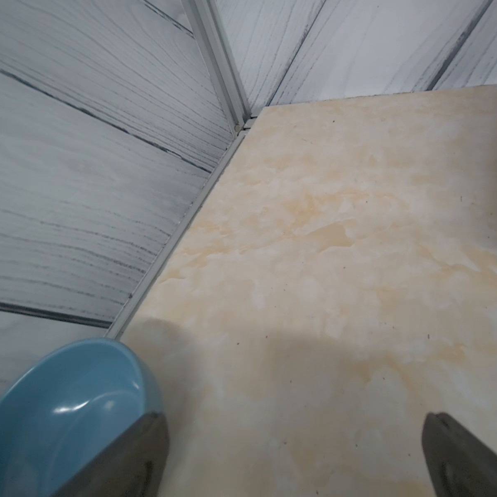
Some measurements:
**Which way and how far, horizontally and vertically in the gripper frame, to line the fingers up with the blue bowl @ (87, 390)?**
Left: 14.0cm, down: 7.5cm

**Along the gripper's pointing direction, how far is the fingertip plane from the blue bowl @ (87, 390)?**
7.4cm

